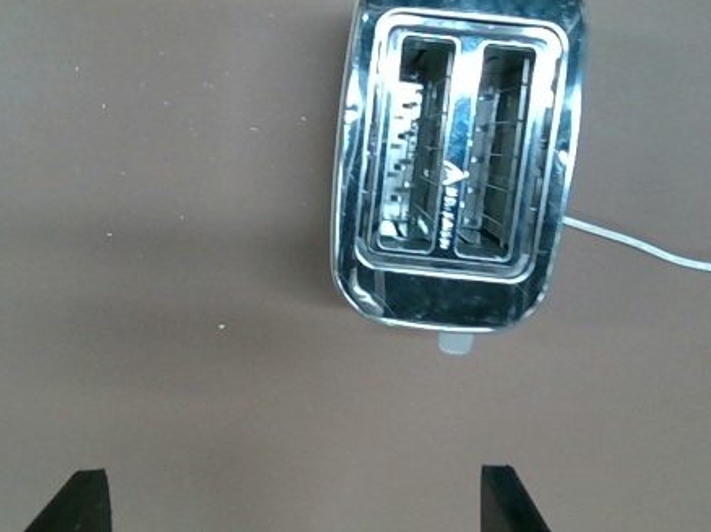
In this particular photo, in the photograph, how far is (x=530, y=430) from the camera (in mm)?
641

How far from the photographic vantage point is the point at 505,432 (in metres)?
0.642

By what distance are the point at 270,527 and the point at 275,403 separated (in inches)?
5.52

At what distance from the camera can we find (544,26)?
39.3 centimetres

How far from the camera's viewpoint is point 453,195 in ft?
1.362

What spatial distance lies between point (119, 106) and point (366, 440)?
408 millimetres

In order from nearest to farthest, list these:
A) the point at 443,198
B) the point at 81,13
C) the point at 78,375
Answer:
the point at 443,198, the point at 81,13, the point at 78,375

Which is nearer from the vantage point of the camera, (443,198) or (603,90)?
(443,198)

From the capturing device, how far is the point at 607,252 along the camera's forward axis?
1.984ft

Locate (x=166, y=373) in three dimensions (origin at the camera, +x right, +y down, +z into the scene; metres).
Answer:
(-0.192, 0.109, 0.633)

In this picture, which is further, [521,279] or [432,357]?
[432,357]

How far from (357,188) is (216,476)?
38.9cm

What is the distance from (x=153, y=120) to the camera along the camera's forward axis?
58.3 cm

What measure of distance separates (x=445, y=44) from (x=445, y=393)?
1.170 ft

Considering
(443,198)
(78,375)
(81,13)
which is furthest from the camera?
(78,375)

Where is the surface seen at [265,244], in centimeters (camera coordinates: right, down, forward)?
(-8.7, -2.1, 60.6)

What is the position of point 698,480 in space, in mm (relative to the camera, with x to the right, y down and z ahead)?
(349, 219, 651)

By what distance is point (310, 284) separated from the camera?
2.013ft

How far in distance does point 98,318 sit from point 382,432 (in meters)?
0.308

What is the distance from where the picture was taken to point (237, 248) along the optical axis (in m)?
0.607

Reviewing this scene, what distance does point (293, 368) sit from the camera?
0.631 meters

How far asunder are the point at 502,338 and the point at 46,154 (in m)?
0.476

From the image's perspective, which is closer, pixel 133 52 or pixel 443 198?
pixel 443 198
